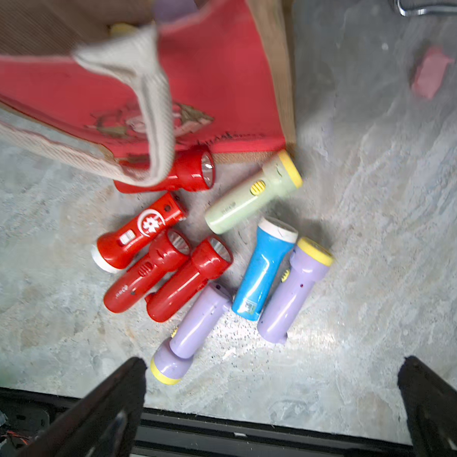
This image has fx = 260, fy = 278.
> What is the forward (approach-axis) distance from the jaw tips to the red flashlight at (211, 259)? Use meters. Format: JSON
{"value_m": 0.191}
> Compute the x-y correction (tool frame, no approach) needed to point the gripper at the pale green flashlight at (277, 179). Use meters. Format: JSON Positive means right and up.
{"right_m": 0.011, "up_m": 0.001}
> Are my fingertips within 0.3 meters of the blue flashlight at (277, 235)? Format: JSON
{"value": true}
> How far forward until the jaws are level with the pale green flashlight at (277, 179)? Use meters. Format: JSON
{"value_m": 0.221}
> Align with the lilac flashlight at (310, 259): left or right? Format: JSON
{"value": "right"}
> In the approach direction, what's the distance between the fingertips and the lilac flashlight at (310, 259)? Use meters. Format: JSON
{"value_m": 0.181}
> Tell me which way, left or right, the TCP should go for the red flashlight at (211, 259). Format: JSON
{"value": "left"}
